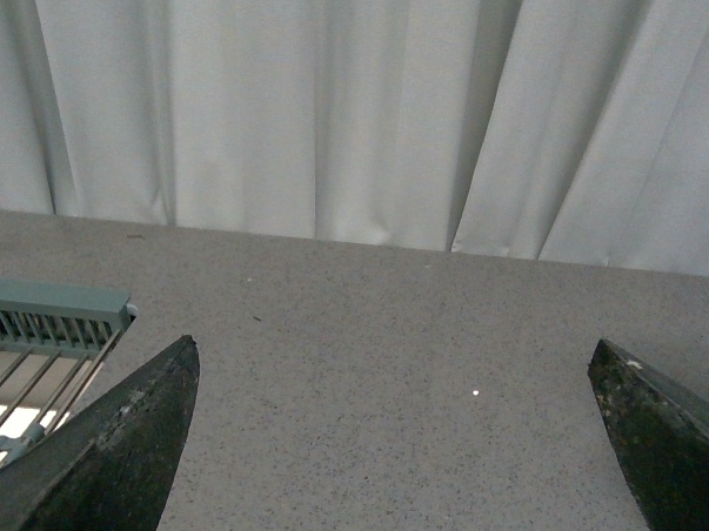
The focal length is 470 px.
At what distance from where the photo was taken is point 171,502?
1.139ft

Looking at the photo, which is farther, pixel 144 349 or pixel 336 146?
pixel 336 146

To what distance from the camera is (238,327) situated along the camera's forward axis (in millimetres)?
517

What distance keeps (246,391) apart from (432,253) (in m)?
0.342

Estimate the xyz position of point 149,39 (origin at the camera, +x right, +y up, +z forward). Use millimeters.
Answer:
(-248, 274, 561)

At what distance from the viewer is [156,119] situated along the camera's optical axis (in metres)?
0.621

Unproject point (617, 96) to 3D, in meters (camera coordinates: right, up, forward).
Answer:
(0.293, 0.188, 0.524)

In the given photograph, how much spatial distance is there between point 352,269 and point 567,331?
0.272 m

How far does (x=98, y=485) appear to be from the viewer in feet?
0.215

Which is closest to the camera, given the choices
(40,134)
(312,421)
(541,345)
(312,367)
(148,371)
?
(148,371)

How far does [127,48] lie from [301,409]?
47.5 centimetres

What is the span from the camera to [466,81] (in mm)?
539

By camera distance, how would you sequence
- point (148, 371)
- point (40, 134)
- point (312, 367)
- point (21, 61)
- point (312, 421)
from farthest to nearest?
point (40, 134) → point (21, 61) → point (312, 367) → point (312, 421) → point (148, 371)

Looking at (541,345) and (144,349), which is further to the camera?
(541,345)

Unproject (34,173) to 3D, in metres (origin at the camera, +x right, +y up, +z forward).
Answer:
(-0.464, 0.134, 0.668)

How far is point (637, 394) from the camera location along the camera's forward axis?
0.275 feet

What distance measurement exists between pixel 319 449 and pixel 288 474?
3.4cm

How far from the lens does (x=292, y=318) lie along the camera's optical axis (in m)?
0.534

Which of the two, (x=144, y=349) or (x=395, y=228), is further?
(x=395, y=228)

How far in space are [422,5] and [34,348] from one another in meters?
0.575

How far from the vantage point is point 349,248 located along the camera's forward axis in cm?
66.6

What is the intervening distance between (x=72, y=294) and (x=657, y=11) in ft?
2.294

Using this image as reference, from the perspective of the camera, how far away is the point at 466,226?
0.641 m
